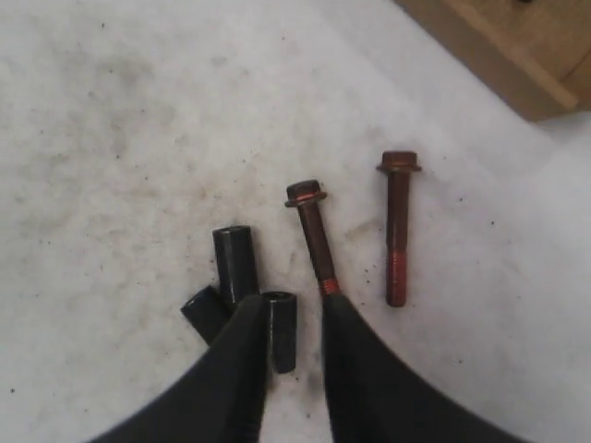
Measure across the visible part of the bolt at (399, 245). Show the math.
Real span ≈ 7.2 cm
Endpoints: (399, 151), (399, 306)
Apparent span = 306 − 151 = 155 px
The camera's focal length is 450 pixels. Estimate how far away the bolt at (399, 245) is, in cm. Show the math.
Distance = focal length × real span / apparent span = 450 × 7.2 / 155 = 20.9 cm
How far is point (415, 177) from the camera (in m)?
0.218
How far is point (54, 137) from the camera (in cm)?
22.0
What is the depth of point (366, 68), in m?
0.218
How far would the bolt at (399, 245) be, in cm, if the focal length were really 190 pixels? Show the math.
Distance = focal length × real span / apparent span = 190 × 7.2 / 155 = 8.8 cm
